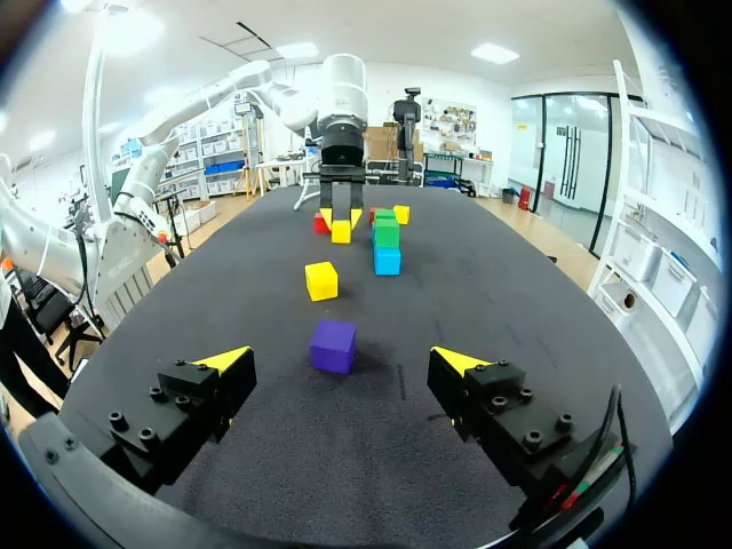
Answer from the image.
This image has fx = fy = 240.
Q1. Determine whether point (x=524, y=122) or the purple cube at (x=334, y=344) is closer to the camera.
A1. purple cube at (x=334, y=344)

Q2. What's the length of the vector from point (x=232, y=265) to the purple cube at (x=334, y=344)? Report lengths in cm. Round it.
A2. 24

Q3. Looking at this photo, what's the depth of point (x=305, y=447)? Report lengths in cm. Round it.
A3. 12

Q4. How far into the scene is point (x=495, y=270), counting from the camera? Report lengths in cm. Round it.
A4. 32

Q5. Can you tell if point (x=533, y=308) is closer to the camera than point (x=279, y=133)?
A5. yes

